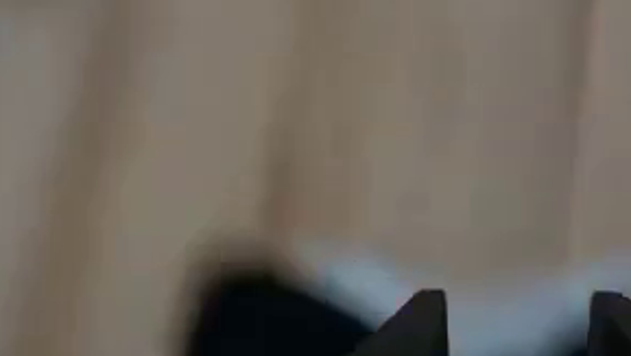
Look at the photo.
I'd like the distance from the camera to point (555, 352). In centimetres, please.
28.4 centimetres.
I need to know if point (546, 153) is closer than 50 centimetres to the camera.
Yes.
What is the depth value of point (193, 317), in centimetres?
30.0 centimetres.
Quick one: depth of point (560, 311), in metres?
0.290 metres.
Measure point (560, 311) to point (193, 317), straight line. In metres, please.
0.153 metres.
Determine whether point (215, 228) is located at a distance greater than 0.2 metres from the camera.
Yes.
